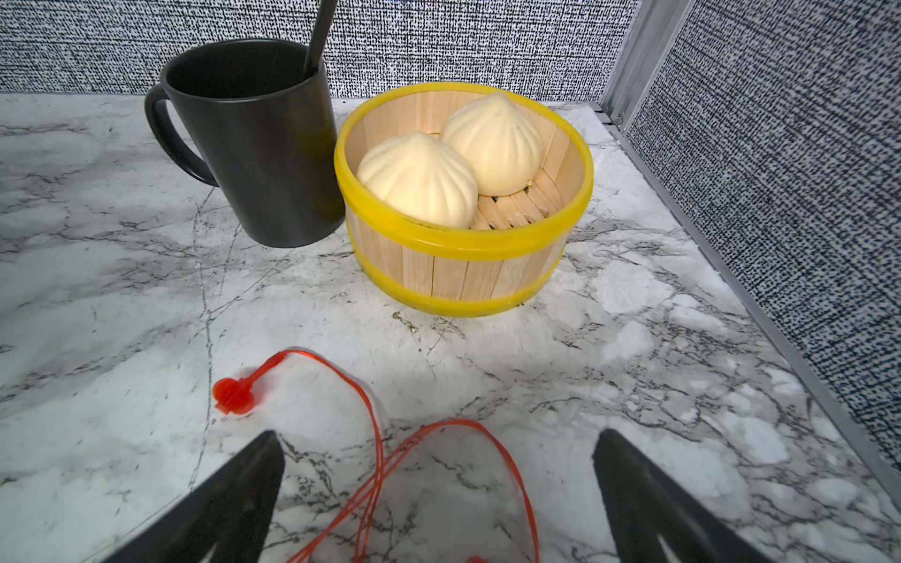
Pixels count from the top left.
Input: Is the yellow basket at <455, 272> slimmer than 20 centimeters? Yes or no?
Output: yes
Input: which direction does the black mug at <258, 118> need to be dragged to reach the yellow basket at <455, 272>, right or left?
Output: right
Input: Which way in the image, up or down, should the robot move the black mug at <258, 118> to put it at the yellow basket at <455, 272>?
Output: down
